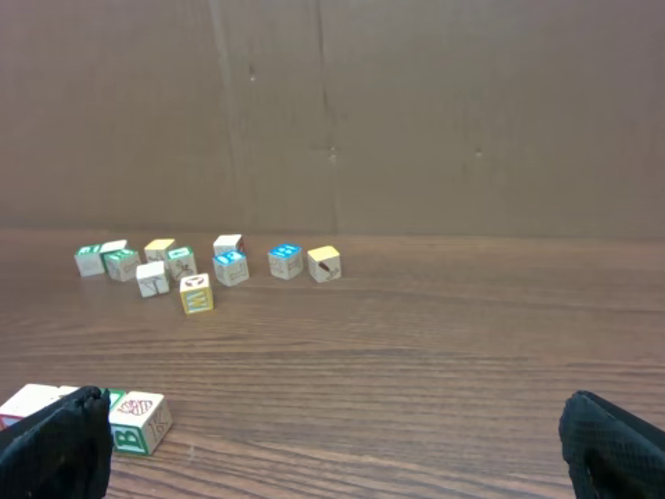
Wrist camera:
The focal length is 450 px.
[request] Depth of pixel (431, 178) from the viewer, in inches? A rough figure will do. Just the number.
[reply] 23
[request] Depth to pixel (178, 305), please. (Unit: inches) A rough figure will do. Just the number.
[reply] 20
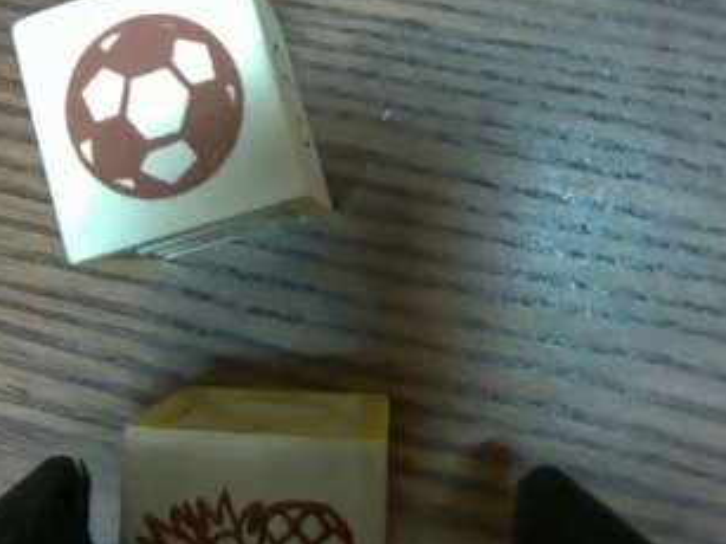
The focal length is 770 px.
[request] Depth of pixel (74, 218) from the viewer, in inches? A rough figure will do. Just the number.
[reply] 3
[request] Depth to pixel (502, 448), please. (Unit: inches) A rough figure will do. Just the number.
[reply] 5
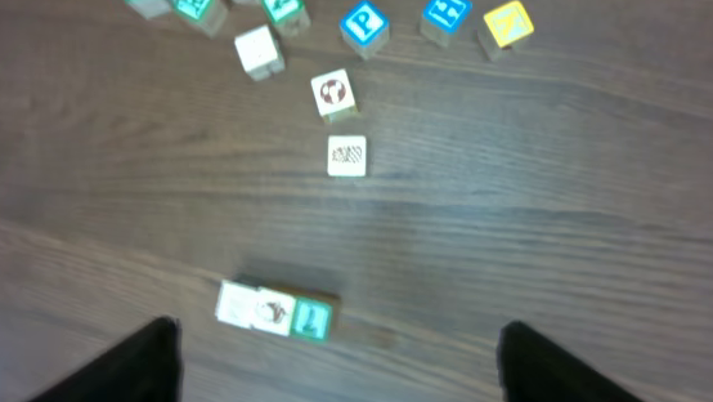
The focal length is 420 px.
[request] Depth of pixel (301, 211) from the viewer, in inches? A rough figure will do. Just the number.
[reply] 14
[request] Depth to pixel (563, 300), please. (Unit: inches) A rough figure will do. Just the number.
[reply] 13
